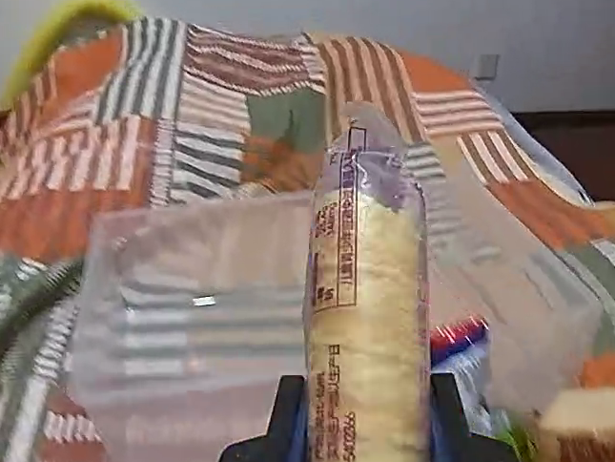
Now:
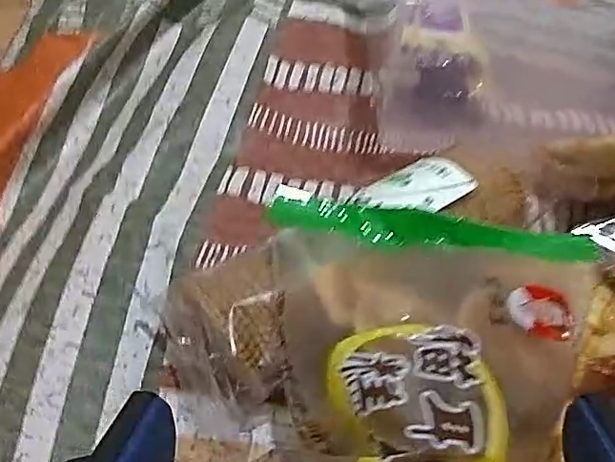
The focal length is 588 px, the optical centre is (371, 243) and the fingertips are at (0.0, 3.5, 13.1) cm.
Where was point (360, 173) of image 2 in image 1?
out of view
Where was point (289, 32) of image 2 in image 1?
[63, 387]
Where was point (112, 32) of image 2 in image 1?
out of view
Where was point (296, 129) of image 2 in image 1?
out of view
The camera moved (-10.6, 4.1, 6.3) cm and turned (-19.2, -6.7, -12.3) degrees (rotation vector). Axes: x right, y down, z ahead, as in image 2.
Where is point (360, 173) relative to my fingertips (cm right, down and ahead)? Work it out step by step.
Match in image 1: out of view, so can't triangulate
Depth ~ 22.2 cm
Right of the camera = (x - centre x) * depth / focal length = (360 - 371) * 22.2 / 588 = -0.4 cm
Down from the camera = (y - centre y) * depth / focal length = (173 - 243) * 22.2 / 588 = -2.6 cm
From the fingertips = (right, down, depth) - fingertips = (-0.4, -2.6, 22.2) - (0.0, 3.5, 13.1) = (-0.4, -6.1, 9.1) cm
If I closed now, would that point be between the fingertips? no
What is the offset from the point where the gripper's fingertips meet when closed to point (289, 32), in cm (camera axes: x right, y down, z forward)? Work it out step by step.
Match in image 1: (63, 387)
Lens distortion: too large to triangulate
Depth ~ 26.3 cm
Right of the camera ~ -3.9 cm
Down from the camera ~ -9.9 cm
From the fingertips = (right, down, depth) - fingertips = (-3.9, -9.9, 26.3) - (0.0, 3.5, 13.1) = (-3.9, -13.4, 13.2) cm
If I closed now, would that point be between the fingertips? no
